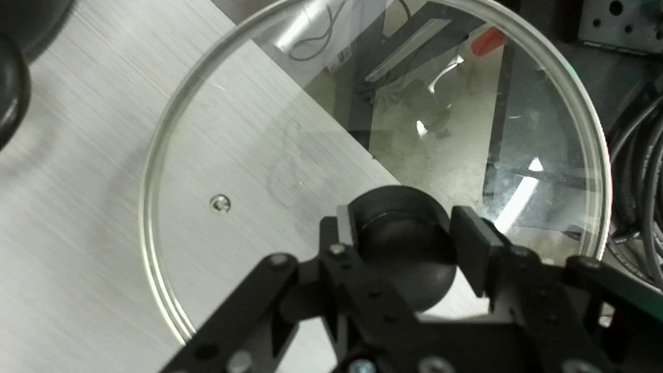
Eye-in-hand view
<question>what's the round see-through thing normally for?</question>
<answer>covering a pot or pan</answer>
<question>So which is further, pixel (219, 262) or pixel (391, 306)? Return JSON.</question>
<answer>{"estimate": "pixel (219, 262)"}</answer>
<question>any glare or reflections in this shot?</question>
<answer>Yes, there are bright reflections on the clear glass.</answer>
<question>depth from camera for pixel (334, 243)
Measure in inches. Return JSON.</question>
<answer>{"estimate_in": 5.5}</answer>
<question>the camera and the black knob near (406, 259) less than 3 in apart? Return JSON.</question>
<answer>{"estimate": false}</answer>
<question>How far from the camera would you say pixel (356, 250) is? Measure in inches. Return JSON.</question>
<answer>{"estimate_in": 5.1}</answer>
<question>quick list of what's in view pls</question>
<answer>glass lid, black gripper, metallic-looking surface, black cables</answer>
